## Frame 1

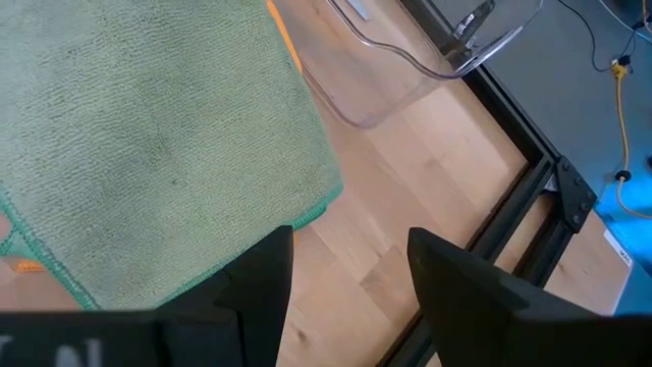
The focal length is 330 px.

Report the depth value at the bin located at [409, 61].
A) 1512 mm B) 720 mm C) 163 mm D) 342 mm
D
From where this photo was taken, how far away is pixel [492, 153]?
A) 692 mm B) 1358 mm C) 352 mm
C
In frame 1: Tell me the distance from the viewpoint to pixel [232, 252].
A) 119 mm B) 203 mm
B
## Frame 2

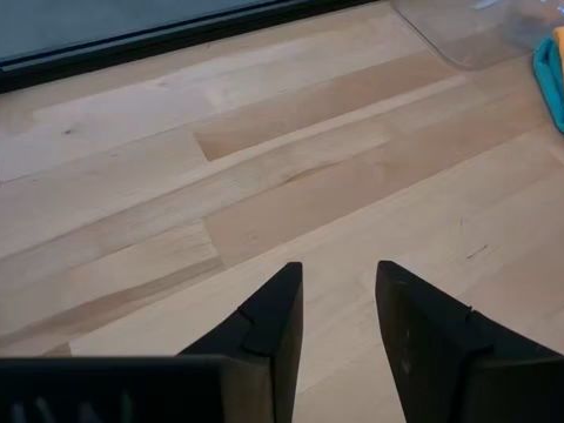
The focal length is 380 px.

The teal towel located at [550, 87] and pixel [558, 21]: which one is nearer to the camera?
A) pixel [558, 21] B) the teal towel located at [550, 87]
B
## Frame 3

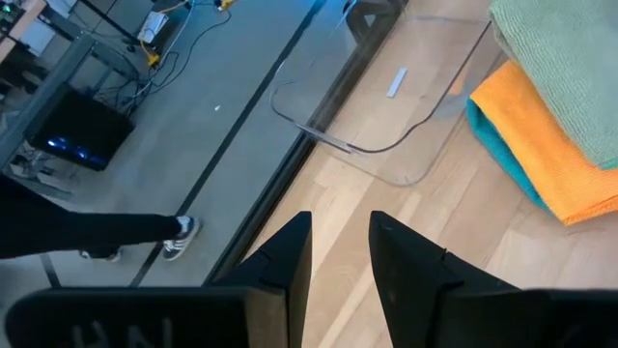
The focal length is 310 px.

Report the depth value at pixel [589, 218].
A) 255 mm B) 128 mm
A
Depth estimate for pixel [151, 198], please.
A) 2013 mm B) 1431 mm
A
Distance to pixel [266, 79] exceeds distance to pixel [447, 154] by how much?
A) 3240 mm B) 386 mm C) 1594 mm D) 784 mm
C
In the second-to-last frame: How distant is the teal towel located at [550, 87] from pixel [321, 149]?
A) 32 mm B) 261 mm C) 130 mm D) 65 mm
B
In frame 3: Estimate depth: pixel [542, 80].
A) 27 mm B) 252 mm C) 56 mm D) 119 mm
B
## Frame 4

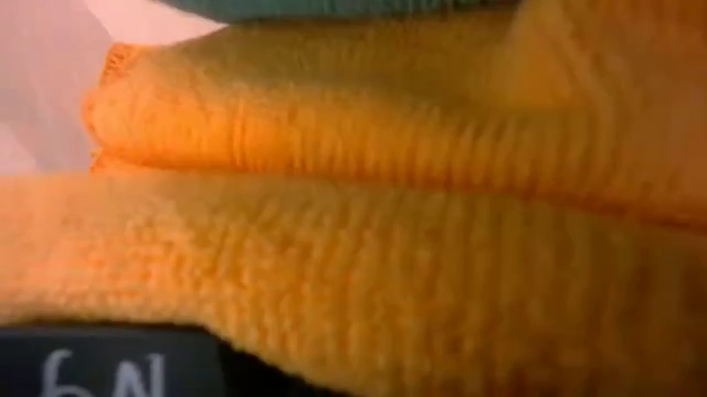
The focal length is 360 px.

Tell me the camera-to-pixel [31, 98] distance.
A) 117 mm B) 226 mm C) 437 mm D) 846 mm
A
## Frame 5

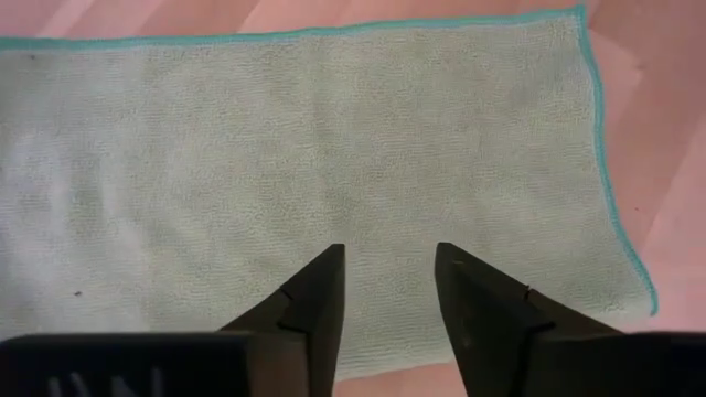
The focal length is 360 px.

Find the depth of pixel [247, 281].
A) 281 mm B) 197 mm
B
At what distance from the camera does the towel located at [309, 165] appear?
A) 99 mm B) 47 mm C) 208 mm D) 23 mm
C
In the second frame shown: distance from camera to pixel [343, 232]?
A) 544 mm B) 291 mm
B
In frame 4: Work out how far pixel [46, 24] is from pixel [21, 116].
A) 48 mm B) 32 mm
B
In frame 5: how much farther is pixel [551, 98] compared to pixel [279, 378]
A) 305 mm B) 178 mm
B
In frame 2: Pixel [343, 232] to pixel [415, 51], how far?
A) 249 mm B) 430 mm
A
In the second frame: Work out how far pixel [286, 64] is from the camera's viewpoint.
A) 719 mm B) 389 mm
B
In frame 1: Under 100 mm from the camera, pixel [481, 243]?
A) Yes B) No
B
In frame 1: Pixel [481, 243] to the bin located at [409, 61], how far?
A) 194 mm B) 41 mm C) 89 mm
A
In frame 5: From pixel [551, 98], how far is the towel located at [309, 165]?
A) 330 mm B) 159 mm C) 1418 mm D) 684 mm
B
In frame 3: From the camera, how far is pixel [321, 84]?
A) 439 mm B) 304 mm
A
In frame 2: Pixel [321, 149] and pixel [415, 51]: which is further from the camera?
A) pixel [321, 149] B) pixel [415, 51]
B
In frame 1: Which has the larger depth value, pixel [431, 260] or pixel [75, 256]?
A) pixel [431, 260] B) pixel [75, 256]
B
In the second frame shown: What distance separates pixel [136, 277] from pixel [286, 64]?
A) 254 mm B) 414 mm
A
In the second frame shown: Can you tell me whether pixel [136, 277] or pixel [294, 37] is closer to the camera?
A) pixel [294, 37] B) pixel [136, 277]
B
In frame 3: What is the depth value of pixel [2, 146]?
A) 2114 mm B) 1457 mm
A
